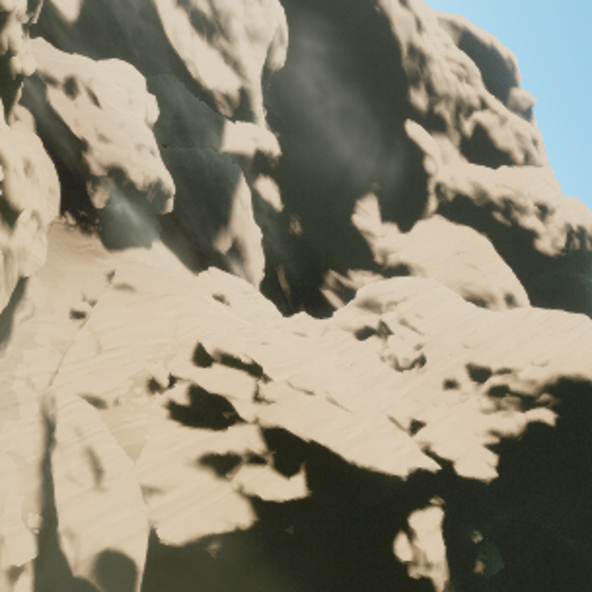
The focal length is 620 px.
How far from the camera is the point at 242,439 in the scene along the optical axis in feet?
132

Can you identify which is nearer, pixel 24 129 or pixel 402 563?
pixel 402 563

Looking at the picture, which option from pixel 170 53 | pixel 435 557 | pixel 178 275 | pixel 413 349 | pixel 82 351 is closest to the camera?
pixel 435 557

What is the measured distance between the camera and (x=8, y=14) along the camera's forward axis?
4069 centimetres

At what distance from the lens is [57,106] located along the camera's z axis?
2306 inches

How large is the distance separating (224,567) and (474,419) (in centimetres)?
2026

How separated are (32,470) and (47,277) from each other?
1699cm

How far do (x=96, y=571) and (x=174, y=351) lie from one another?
57.1 feet

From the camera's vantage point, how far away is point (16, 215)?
1605 inches

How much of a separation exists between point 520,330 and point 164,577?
41512 mm

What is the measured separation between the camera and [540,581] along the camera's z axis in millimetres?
43841

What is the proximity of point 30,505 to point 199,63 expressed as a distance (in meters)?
55.5

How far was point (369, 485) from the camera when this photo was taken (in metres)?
38.3

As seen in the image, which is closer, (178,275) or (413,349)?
(413,349)

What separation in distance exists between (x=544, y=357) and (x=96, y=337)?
32270 millimetres

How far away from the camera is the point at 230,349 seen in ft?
155

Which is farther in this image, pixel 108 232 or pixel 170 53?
pixel 170 53

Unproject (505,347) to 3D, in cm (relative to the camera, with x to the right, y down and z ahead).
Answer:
(1739, 432, 4898)

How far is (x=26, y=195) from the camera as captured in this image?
41160 mm

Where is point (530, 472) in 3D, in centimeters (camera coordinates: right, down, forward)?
(1715, 1293, 4253)

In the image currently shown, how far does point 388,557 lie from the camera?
38206mm

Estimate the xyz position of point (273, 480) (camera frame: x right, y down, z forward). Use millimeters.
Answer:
(-1048, 10968, 37331)

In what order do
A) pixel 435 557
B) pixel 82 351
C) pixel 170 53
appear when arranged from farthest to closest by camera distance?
pixel 170 53 > pixel 82 351 > pixel 435 557
